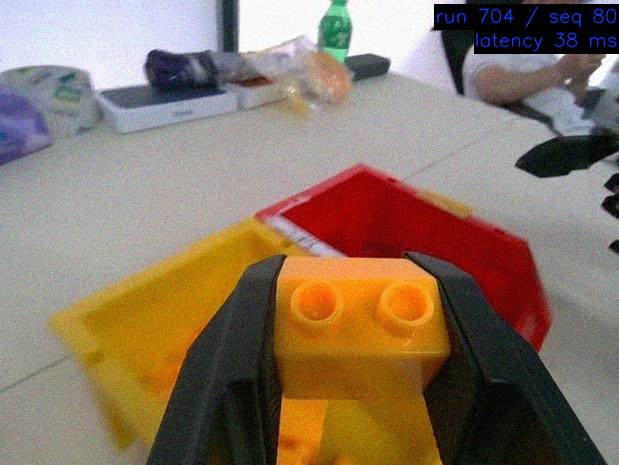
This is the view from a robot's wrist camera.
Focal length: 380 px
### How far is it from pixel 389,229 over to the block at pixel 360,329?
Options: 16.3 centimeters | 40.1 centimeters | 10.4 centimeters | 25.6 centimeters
25.6 centimeters

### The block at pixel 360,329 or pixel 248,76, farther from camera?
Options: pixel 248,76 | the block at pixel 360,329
pixel 248,76

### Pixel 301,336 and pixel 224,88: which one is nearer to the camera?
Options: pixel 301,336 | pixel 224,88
pixel 301,336

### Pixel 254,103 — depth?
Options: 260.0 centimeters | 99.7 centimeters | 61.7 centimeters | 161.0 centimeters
61.7 centimeters

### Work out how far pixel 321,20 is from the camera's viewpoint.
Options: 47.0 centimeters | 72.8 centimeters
72.8 centimeters

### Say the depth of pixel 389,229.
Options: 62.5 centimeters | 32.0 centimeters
32.0 centimeters

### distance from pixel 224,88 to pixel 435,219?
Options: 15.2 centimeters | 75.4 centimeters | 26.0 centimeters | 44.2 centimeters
44.2 centimeters

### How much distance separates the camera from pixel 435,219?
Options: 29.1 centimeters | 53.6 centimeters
29.1 centimeters

